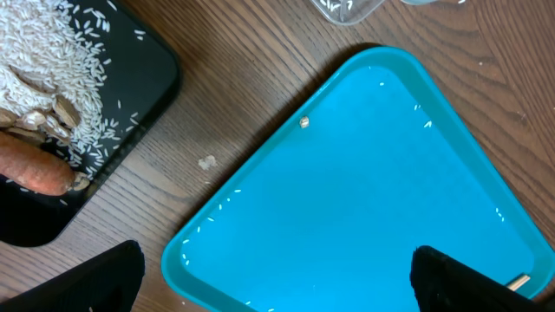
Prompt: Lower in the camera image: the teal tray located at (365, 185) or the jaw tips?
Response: In the camera image, the jaw tips appear lower than the teal tray located at (365, 185).

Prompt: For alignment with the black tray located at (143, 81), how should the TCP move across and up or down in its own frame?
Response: Aligning the claw with the black tray located at (143, 81) in the tool frame takes 4.0 in to the left and 1.2 in up.

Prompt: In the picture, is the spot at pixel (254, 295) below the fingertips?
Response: Yes.

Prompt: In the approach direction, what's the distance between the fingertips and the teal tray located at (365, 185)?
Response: The teal tray located at (365, 185) is 6.6 in ahead.

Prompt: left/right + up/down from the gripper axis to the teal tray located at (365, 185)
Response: The sideways and vertical offset from the gripper's axis to the teal tray located at (365, 185) is 3.4 in to the right and 3.0 in down.

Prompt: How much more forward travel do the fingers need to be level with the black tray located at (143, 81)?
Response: The black tray located at (143, 81): 5.7 in.

